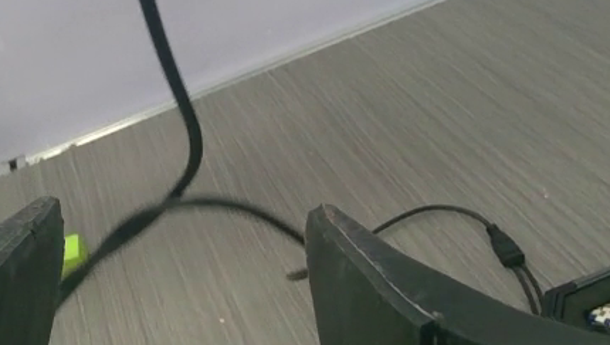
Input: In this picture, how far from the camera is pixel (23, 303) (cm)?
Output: 10.9 cm or so.
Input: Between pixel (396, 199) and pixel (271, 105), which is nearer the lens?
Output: Should be pixel (396, 199).
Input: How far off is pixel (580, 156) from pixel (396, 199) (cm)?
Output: It's about 14.4 cm.
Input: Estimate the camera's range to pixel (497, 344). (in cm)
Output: It's roughly 6.8 cm from the lens.
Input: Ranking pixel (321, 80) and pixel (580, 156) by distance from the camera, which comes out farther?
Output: Looks like pixel (321, 80).
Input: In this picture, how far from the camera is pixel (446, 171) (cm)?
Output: Depth: 52.4 cm.
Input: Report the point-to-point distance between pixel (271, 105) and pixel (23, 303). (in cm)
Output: Around 51.7 cm, point to point.
